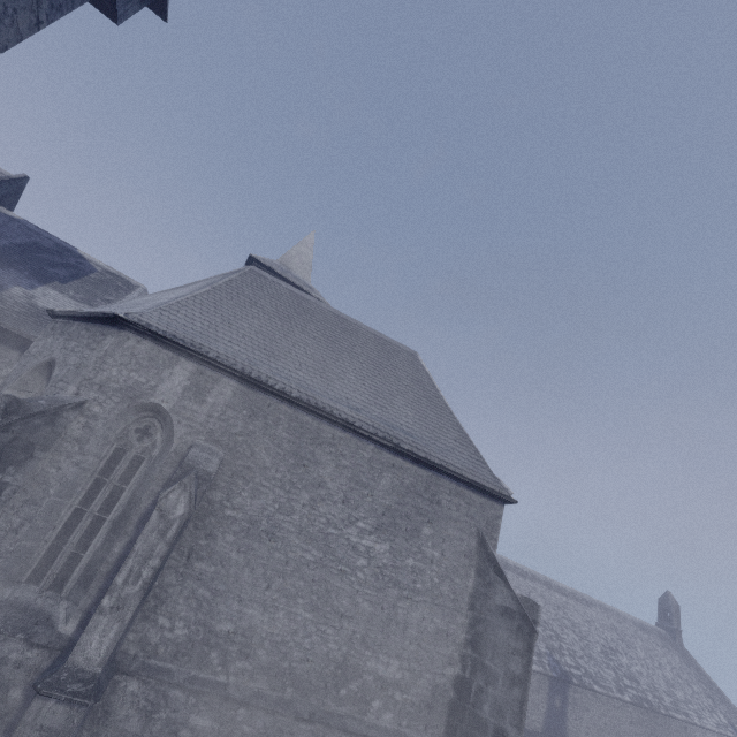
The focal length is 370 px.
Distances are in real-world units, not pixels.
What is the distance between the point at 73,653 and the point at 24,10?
36.6ft

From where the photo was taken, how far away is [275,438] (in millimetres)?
8156

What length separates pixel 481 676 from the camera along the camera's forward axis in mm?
7652

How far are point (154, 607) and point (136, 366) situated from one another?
4.55 metres

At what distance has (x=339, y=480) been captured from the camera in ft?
27.3

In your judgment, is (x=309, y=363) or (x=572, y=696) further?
(x=572, y=696)

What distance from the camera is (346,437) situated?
8703 millimetres

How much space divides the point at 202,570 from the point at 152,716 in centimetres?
210

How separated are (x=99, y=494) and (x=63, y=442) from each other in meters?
1.17

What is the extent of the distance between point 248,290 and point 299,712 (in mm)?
10157

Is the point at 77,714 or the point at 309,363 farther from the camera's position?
the point at 309,363

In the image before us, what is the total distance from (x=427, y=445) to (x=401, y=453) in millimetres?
1024

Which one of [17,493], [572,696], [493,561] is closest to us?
[17,493]

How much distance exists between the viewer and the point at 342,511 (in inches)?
320

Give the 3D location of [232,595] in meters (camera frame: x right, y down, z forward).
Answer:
(-2.58, 4.30, 6.96)

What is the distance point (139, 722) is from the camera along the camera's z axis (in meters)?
5.89

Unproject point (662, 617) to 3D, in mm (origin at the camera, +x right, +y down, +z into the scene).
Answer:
(32187, 27274, 40312)

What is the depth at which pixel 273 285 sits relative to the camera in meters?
12.5

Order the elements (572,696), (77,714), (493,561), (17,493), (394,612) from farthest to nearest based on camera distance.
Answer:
(572,696)
(493,561)
(394,612)
(17,493)
(77,714)

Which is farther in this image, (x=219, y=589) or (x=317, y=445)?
(x=317, y=445)

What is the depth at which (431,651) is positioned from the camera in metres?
7.81

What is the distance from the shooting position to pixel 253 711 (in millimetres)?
6391

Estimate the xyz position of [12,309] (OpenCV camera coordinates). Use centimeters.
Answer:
(-1068, -178, 1104)
